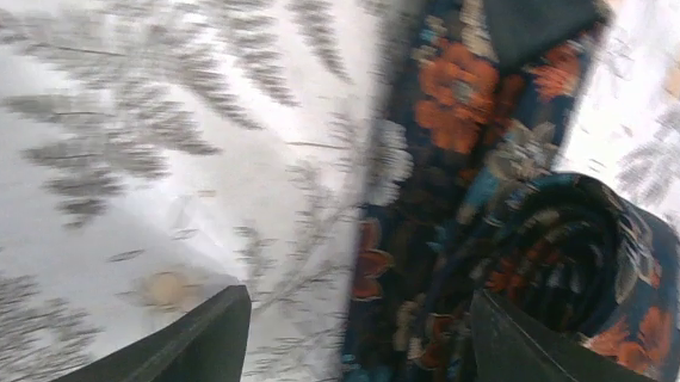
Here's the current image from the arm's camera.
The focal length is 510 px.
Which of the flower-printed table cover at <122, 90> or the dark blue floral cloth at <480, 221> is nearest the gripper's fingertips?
The dark blue floral cloth.
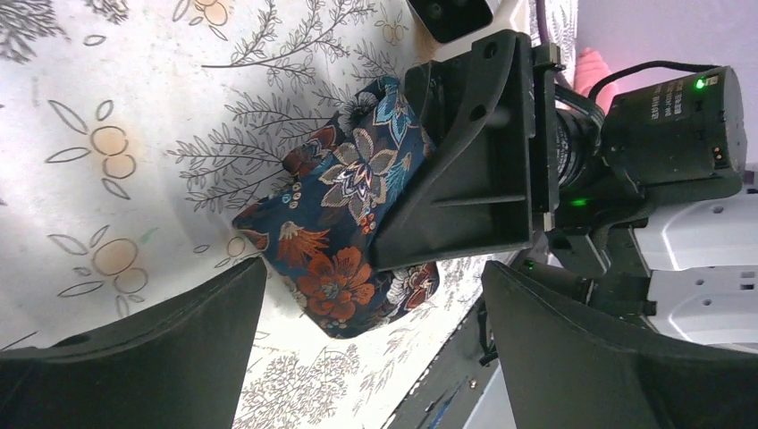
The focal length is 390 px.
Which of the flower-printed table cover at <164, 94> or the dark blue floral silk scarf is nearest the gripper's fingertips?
The dark blue floral silk scarf.
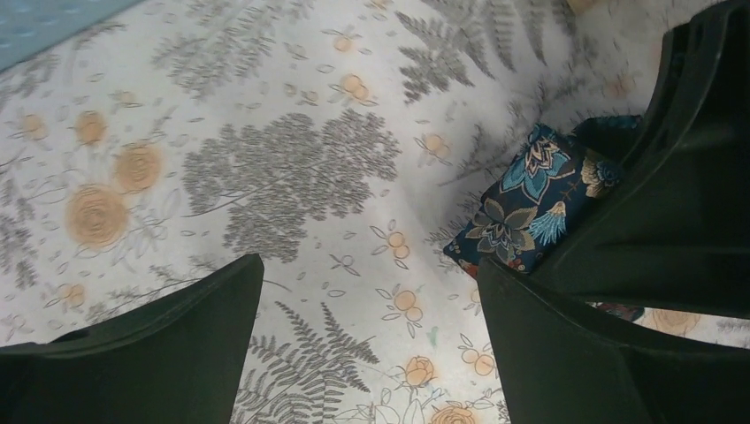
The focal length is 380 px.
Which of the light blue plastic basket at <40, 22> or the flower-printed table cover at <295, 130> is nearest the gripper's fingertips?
The flower-printed table cover.
